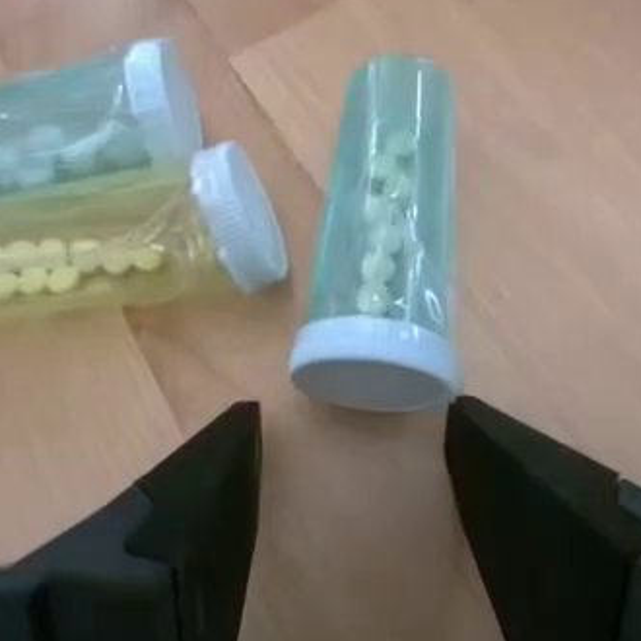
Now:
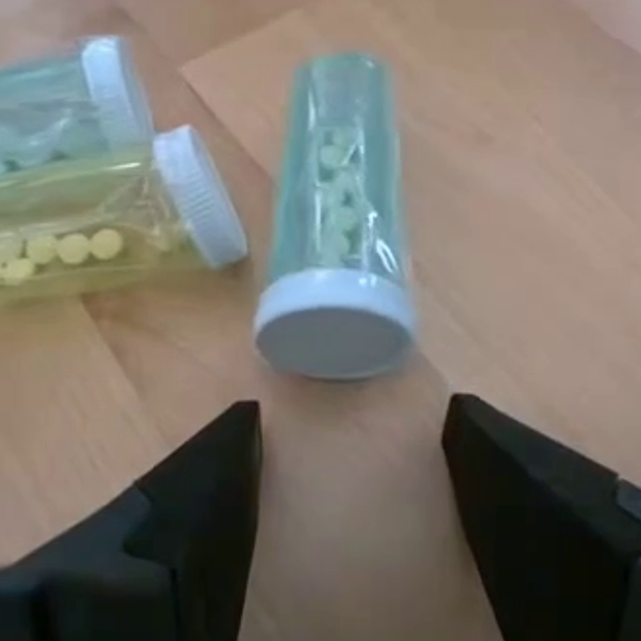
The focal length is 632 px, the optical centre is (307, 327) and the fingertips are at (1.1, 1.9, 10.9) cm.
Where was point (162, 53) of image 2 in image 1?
[215, 41]
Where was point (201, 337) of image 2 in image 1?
[235, 355]
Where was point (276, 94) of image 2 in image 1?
[331, 92]
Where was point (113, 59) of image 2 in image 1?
[155, 65]
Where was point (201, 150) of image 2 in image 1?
[241, 169]
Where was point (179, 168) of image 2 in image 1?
[216, 192]
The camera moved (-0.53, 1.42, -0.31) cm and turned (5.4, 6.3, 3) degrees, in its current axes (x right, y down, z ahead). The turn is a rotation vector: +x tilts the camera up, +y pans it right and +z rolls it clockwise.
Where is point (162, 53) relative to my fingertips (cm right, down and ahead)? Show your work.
Match in image 1: (215, 41)
Lens distortion: small
With the camera's turn undone = (215, 41) rotated by (-5.4, -6.3, -3) degrees = (134, 111)
Shift in y = 111 - 53 = 58 px
Pixels from centre = 111 - 327 = -216 px
Depth = (focal length × move down - pixels from centre × move ahead) / shift = (632 × 1.42 - (-216) × (-0.31)) / 58 = (897.44 - 66.96) / 58 = 830.48 / 58 = 14.3 cm
Right of the camera = (x - centre x) × depth / focal length = (162 - 307) × 14.3 / 632 = -3.3 cm
Down from the camera = (y - centre y) × depth / focal length = (53 - 327) × 14.3 / 632 = -6.2 cm
Offset = (right, down, depth) - fingertips = (-3.3, -6.2, 14.3) - (1.1, 1.9, 10.9) = (-4.4, -8.1, 3.4) cm
Would closing now pinch that exact spot? no
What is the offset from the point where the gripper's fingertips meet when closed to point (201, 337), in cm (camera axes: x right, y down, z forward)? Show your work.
Match in image 1: (235, 355)
Lens distortion: small
With the camera's turn undone = (235, 355) rotated by (-5.4, -6.3, -3) degrees = (166, 422)
Shift in y = 422 - 337 = 85 px
Pixels from centre = 422 - 327 = 95 px
Depth = (focal length × move down - pixels from centre × move ahead) / shift = (632 × 1.42 - 95 × (-0.31)) / 85 = (897.44 - (-29.45)) / 85 = 926.89 / 85 = 10.9 cm
Right of the camera = (x - centre x) × depth / focal length = (201 - 307) × 10.9 / 632 = -1.8 cm
Down from the camera = (y - centre y) × depth / focal length = (337 - 327) × 10.9 / 632 = 0.2 cm
Offset = (right, down, depth) - fingertips = (-1.8, 0.2, 10.9) - (1.1, 1.9, 10.9) = (-2.9, -1.7, 0.0) cm
Would closing now pinch that exact spot? maybe
